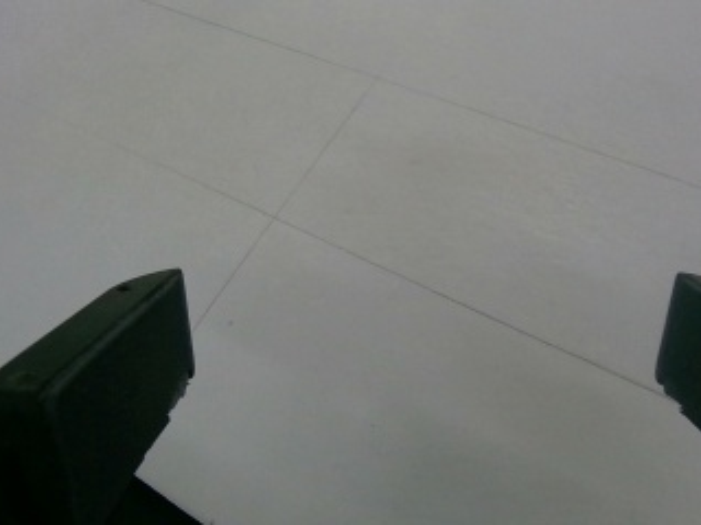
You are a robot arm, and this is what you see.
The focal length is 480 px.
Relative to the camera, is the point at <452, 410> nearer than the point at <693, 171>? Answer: yes
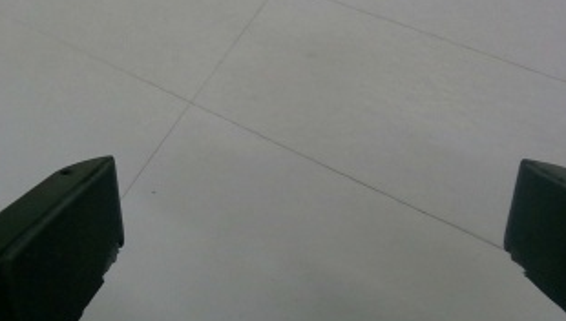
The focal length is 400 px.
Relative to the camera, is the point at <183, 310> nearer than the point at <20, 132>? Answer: yes
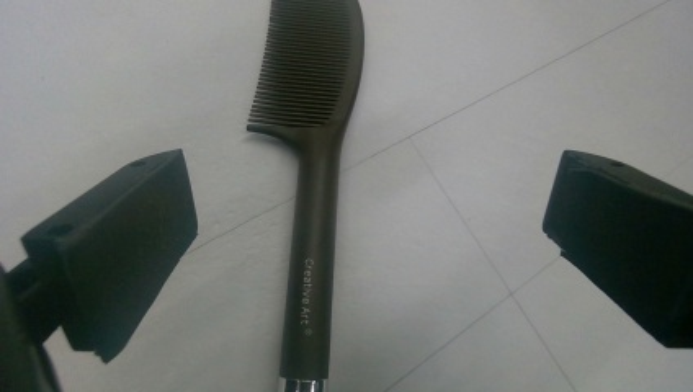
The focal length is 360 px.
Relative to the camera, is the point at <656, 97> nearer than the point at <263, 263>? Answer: no
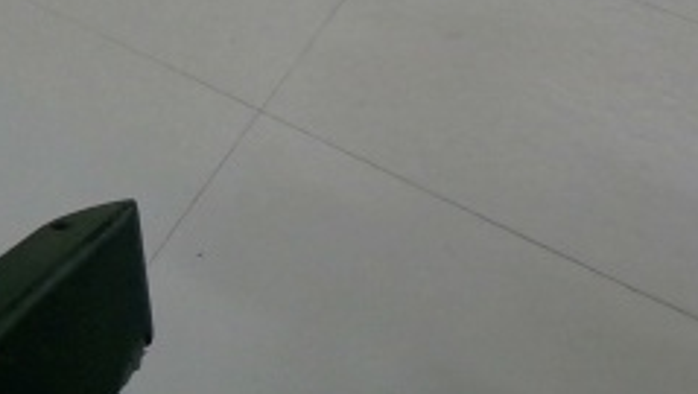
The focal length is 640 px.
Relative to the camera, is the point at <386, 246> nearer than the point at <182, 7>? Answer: yes
